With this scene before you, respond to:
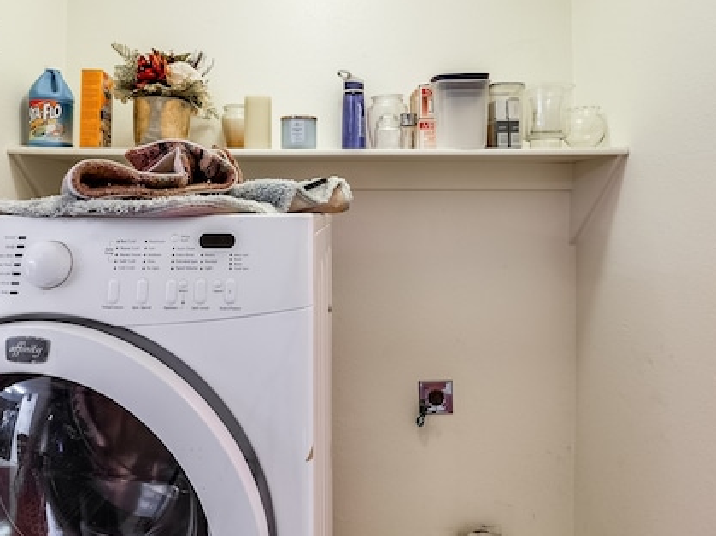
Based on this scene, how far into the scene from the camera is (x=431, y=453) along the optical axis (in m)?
1.40

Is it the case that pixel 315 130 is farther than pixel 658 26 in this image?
Yes

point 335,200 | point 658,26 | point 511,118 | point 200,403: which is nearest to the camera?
point 200,403

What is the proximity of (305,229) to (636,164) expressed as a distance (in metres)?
0.83

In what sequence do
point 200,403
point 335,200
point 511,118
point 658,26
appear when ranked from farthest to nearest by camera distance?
point 511,118, point 658,26, point 335,200, point 200,403

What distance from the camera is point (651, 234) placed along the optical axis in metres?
1.03

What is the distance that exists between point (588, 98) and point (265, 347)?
3.72ft

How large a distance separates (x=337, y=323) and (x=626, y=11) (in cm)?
104

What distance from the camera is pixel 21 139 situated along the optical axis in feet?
3.98

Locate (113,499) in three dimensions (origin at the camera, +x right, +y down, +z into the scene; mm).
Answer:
(-369, 347, 735)

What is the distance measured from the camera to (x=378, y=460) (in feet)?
4.59

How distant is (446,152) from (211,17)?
793mm

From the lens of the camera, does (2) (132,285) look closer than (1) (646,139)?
Yes

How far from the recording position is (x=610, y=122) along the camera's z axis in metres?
1.18

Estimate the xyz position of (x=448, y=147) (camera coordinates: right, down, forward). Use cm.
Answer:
(23, -30, 121)

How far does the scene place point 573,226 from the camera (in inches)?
54.2

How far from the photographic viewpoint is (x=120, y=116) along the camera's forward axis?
1360 millimetres

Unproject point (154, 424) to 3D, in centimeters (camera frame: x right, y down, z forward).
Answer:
(-24, 19, 58)

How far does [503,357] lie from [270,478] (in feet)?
3.06

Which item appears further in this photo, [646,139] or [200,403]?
[646,139]

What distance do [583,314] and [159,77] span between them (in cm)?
127

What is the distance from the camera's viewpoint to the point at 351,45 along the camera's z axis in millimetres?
1351

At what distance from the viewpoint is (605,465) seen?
1.24 meters
